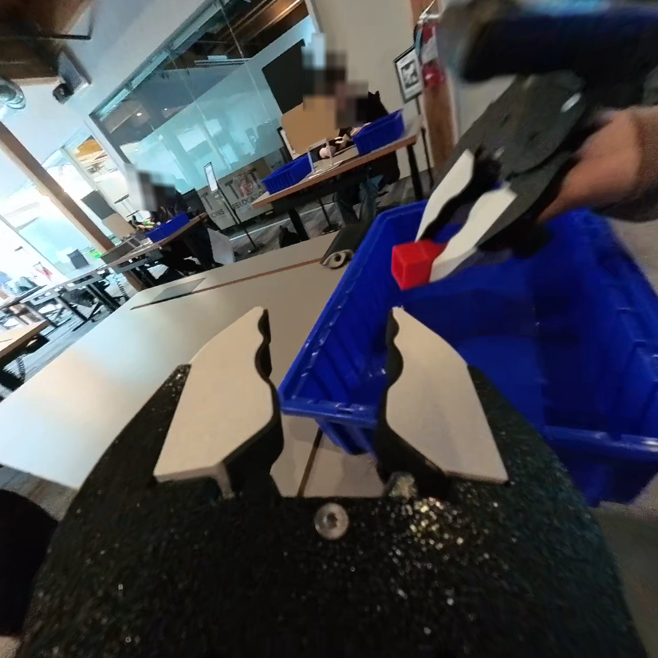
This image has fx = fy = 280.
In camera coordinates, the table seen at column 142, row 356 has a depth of 712 mm.
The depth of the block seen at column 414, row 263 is 246 mm.
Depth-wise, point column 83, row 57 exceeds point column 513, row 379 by 3426 mm.
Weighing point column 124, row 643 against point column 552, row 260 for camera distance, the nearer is point column 124, row 643.
